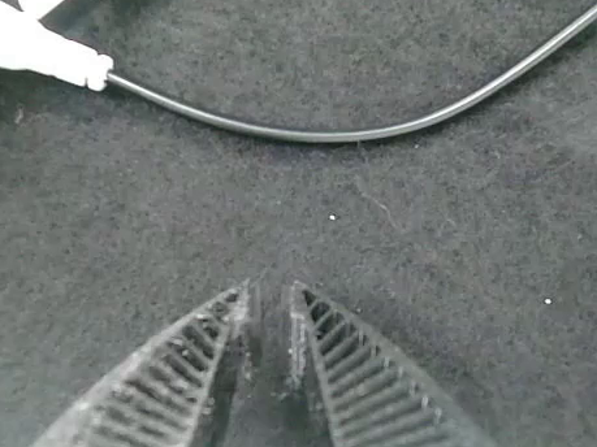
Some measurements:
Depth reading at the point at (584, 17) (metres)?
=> About 0.145 m.
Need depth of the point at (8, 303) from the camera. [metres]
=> About 0.130 m.
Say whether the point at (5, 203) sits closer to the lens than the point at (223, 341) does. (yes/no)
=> No.
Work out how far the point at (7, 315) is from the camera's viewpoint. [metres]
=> About 0.130 m.
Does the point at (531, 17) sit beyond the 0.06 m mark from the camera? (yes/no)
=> Yes.
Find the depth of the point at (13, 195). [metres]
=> About 0.132 m.
